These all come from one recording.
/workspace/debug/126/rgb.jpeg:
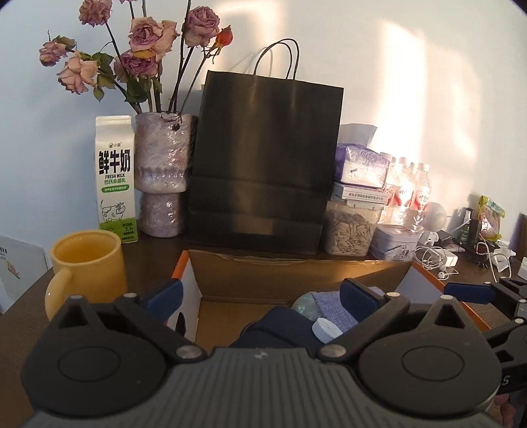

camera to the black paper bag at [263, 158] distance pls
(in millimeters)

approx. 431 mm

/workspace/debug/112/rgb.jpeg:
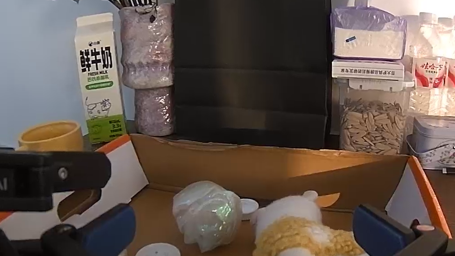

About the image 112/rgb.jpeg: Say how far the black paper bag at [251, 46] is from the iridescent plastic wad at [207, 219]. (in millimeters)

approx. 311 mm

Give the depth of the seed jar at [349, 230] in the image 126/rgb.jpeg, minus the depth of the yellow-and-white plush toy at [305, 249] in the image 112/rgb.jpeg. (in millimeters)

264 mm

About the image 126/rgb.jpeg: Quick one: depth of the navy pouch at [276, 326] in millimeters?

approx. 177 mm

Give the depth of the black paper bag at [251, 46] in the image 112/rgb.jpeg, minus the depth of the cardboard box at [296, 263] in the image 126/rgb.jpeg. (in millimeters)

207 mm

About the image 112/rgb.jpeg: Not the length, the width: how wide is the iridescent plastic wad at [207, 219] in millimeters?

approx. 61 mm

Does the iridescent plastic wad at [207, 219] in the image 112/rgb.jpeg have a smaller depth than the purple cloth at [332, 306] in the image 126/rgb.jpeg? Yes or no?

no

